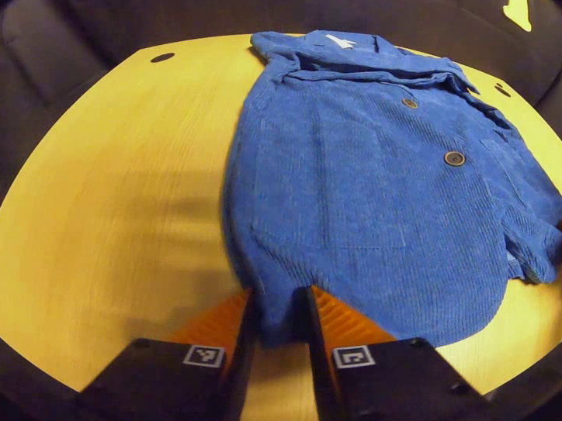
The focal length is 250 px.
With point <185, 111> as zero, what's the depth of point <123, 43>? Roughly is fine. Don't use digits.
Eighteen centimetres
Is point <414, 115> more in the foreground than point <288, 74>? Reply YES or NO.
YES
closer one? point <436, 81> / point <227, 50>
Point <436, 81>
